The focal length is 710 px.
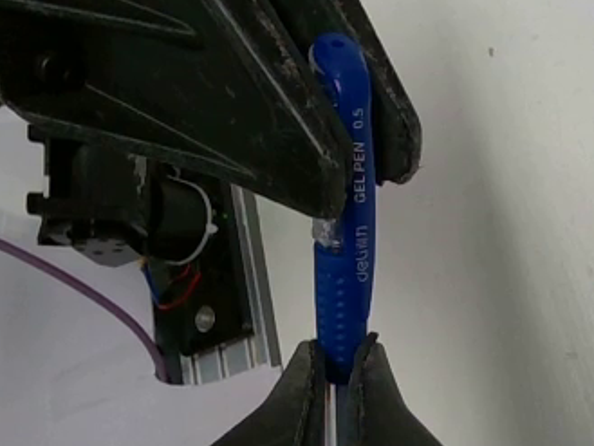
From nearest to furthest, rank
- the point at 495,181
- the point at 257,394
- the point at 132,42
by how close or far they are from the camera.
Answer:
1. the point at 132,42
2. the point at 495,181
3. the point at 257,394

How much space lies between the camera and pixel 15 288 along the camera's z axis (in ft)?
2.431

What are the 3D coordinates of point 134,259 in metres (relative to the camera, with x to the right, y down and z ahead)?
(-0.113, 0.026, 0.514)

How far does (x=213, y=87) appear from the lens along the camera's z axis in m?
0.126

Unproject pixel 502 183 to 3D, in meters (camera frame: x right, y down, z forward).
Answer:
(0.127, -0.025, 0.430)

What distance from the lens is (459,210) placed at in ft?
1.459

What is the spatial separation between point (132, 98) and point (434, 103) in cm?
35.6

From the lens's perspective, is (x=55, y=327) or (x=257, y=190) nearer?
(x=257, y=190)

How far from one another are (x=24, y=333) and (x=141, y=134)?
633 millimetres

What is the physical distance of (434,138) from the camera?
18.43 inches

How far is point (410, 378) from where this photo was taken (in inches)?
17.33

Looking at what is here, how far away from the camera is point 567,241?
0.396 metres

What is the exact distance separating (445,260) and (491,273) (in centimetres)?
3.4

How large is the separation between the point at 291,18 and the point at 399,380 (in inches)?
13.95

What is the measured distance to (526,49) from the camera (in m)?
0.439

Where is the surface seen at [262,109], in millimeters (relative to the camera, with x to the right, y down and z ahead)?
(-5, -18, 119)

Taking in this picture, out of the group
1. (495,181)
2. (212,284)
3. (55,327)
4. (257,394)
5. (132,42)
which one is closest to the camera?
(132,42)

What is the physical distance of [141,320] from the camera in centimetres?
60.8

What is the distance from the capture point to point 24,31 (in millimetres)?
145

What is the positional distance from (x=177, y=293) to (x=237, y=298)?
5.8cm

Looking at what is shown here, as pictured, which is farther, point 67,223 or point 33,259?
point 33,259

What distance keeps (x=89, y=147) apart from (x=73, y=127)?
1.091 ft

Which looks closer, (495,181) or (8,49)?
(8,49)
